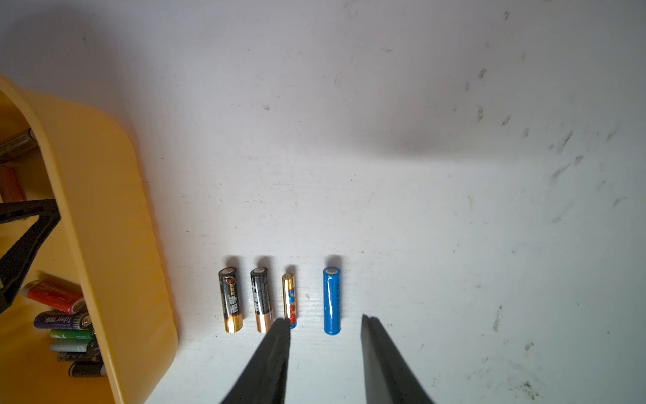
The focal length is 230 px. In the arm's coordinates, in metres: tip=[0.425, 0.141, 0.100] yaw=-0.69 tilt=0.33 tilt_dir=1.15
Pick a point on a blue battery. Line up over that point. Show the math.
Blue battery: at (330, 272)
Going straight down, the gripper lands at: (332, 252)
Gap right in the picture ≈ 0.000 m
Gap up in the picture ≈ -0.011 m
Picture right, in the arm's axes = (cos(yaw), sin(yaw)) = (cos(-0.69), sin(-0.69)) = (0.771, -0.637)
Picture up, in the arm's axes = (-sin(yaw), cos(yaw)) = (0.637, 0.771)
Move = gap right * picture right + gap up * picture up = 0.000 * (0.771, -0.637) + (-0.011) * (0.637, 0.771) = (-0.007, -0.008) m
Goal = tip + move = (0.425, 0.141) + (-0.007, -0.008) = (0.418, 0.133) m
Distance to move = sqrt((-0.007)^2 + (-0.008)^2) = 0.011 m
Lined up before moving (within 0.02 m)? 0.011 < 0.02, so yes
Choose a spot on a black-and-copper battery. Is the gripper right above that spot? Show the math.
Black-and-copper battery: at (232, 309)
Going straight down, the gripper lands at: (332, 252)
Gap right in the picture ≈ -0.079 m
Gap up in the picture ≈ -0.044 m
Picture right, in the arm's axes = (cos(yaw), sin(yaw)) = (cos(-0.69), sin(-0.69)) = (0.771, -0.637)
Picture up, in the arm's axes = (-sin(yaw), cos(yaw)) = (0.637, 0.771)
Move = gap right * picture right + gap up * picture up = -0.079 * (0.771, -0.637) + (-0.044) * (0.637, 0.771) = (-0.089, 0.016) m
Goal = tip + move = (0.425, 0.141) + (-0.089, 0.016) = (0.336, 0.157) m
Distance to move = sqrt((-0.089)^2 + 0.016^2) = 0.090 m
Lined up (within 0.02 m)? 0.090 >= 0.02, so no
